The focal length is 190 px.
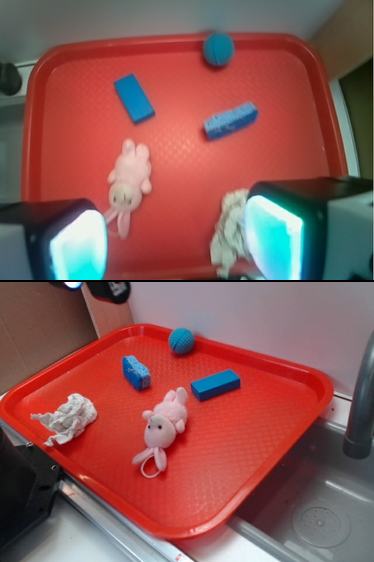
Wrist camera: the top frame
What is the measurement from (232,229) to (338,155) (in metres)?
0.17

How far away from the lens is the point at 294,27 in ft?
0.84

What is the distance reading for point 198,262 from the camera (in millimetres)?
220

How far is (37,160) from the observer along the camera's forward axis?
0.23 m

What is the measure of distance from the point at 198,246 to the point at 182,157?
4.30 inches

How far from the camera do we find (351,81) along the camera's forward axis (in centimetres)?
26.1

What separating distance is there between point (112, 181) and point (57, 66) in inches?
7.31

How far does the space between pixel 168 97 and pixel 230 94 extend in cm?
8.5

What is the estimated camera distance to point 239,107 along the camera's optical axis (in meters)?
0.23

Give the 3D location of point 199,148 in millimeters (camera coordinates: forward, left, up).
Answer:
(248, -28, -6)

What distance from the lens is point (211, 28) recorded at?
25.8cm

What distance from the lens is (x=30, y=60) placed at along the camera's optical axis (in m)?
0.27

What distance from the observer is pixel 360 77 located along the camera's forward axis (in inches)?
9.64

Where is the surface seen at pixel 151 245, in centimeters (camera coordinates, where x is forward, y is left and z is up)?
(22.5, 3.0, -12.2)

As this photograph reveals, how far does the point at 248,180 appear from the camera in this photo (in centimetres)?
24.2

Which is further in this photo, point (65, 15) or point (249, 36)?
point (249, 36)

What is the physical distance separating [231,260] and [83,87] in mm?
284

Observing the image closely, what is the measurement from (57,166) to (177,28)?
0.785ft

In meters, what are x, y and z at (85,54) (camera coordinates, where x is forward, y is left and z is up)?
(0.261, 0.129, 0.124)
